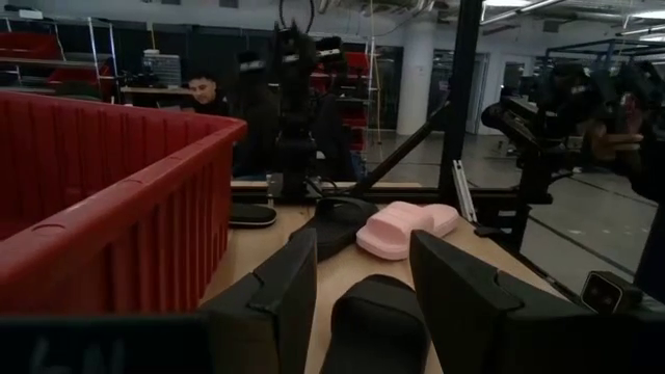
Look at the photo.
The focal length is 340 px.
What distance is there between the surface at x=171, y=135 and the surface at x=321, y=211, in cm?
30.2 centimeters
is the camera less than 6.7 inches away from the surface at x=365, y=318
No
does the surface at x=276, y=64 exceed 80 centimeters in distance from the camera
No
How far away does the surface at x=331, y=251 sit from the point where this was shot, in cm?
54.0 centimeters
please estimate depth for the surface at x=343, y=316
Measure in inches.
13.1 inches
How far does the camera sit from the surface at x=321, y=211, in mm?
675 millimeters
